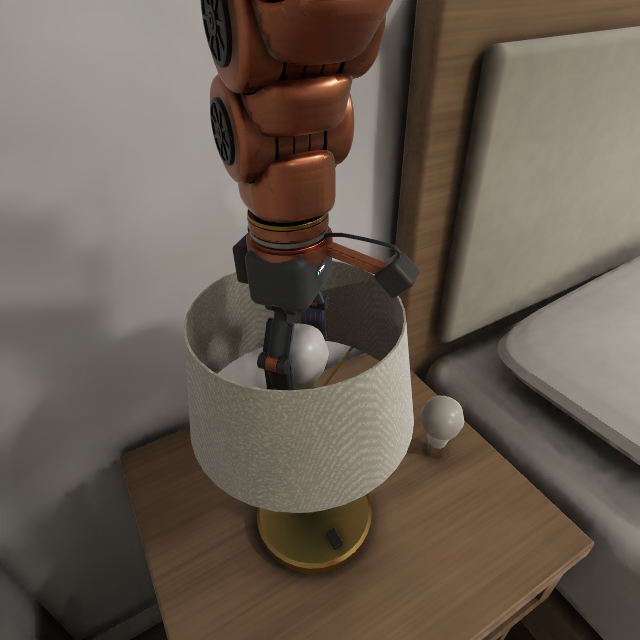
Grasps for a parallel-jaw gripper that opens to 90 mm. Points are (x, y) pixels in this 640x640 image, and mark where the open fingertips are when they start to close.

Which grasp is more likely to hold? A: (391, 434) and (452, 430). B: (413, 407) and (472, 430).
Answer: B

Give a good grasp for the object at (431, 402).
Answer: [[412, 413], [470, 429]]

